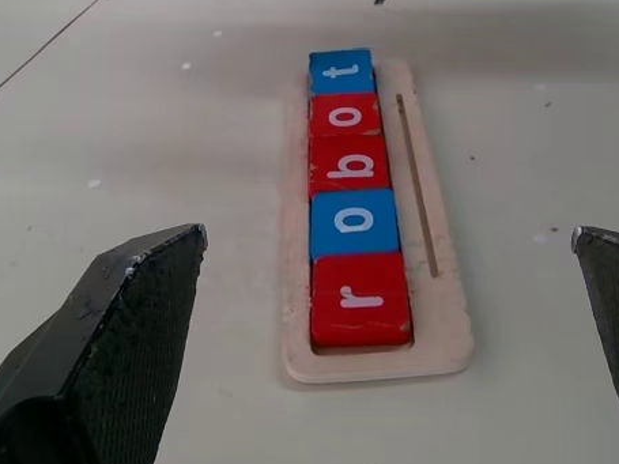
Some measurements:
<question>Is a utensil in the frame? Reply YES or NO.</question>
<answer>NO</answer>
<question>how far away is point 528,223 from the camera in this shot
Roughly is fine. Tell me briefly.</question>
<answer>The estimated depth of point 528,223 from the camera is 0.19 m.</answer>
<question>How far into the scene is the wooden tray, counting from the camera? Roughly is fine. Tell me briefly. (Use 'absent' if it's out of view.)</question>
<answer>Looking through the camera, the wooden tray is about 0.17 m away.</answer>
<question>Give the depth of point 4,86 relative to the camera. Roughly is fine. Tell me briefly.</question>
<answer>Along the camera's viewing axis, point 4,86 is 0.28 m out.</answer>
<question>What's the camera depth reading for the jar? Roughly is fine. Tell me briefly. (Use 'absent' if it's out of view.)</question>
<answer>absent</answer>
